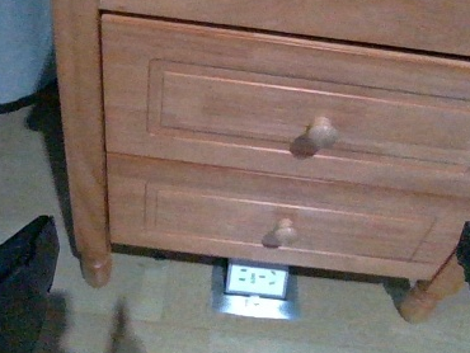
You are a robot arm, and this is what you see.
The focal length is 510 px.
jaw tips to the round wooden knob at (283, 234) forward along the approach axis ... 30.8 cm
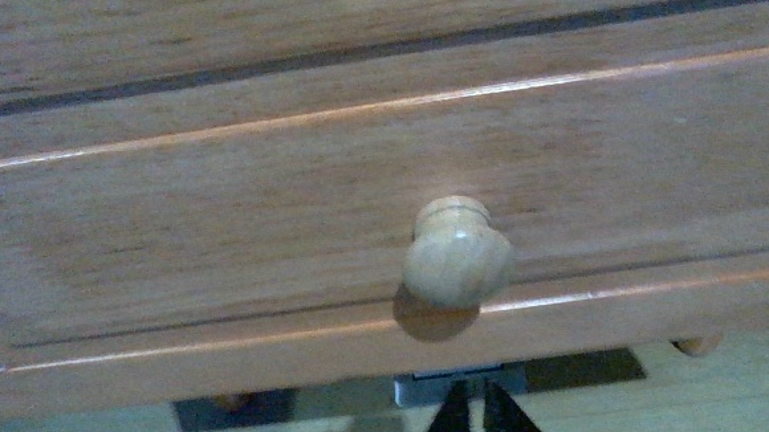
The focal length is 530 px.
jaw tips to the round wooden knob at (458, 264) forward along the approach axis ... 2.3 cm
